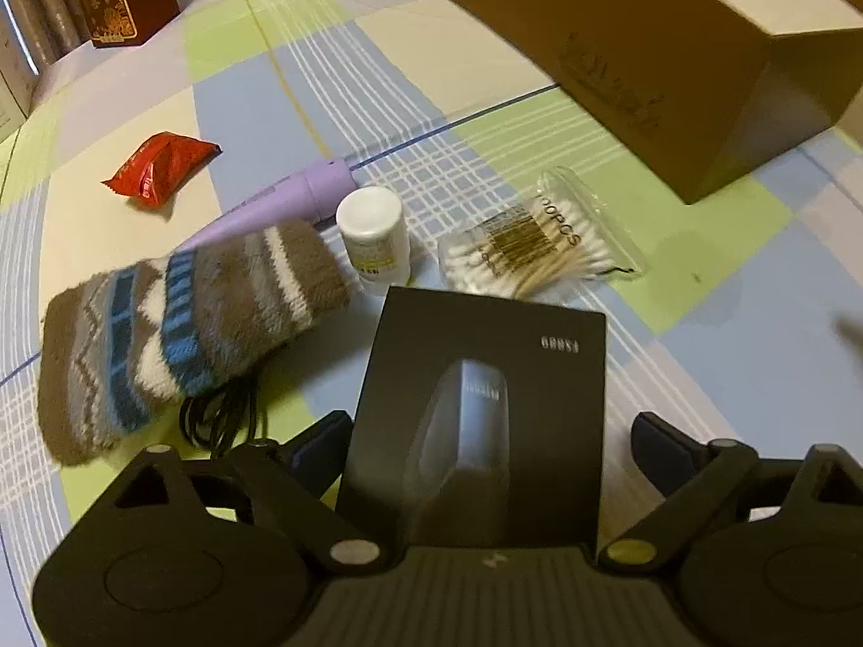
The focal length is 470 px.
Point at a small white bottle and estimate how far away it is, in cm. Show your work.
Location: (371, 216)
Endpoints: (346, 250), (407, 227)
Size in the image = sqrt((407 - 346)^2 + (250 - 227)^2) = 65 px
Physical size ≈ 2.5 cm
Distance from the camera = focal length * physical size / size in the image = 470 * 2.5 / 65 = 18.1 cm
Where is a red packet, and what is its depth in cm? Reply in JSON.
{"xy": [159, 164], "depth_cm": 21.4}
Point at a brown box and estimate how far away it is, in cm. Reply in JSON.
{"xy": [705, 47], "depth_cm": 18.2}
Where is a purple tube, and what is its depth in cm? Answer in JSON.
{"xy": [311, 196], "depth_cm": 20.9}
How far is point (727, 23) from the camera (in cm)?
16.3
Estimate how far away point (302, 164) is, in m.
0.247
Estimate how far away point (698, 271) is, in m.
0.227
